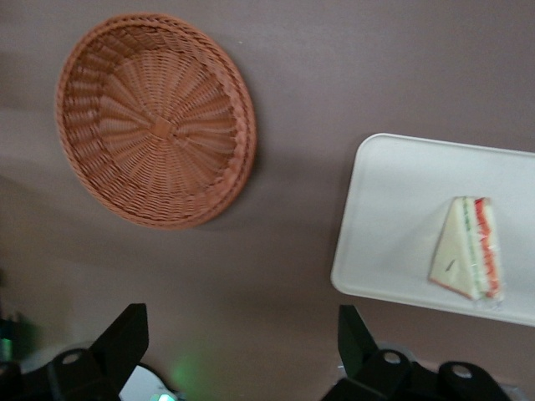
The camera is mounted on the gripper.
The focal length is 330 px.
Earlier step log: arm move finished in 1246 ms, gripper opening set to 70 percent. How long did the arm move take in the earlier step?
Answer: The arm move took 1246 ms.
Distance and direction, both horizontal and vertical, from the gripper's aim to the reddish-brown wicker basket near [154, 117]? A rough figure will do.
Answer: 16 cm left, 13 cm up
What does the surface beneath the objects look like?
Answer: It is a plain, smooth surface in a greyish-brown colour.
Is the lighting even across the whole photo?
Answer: No, there are soft shadows and a faint green glow near the bottom.
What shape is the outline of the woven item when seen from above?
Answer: Round
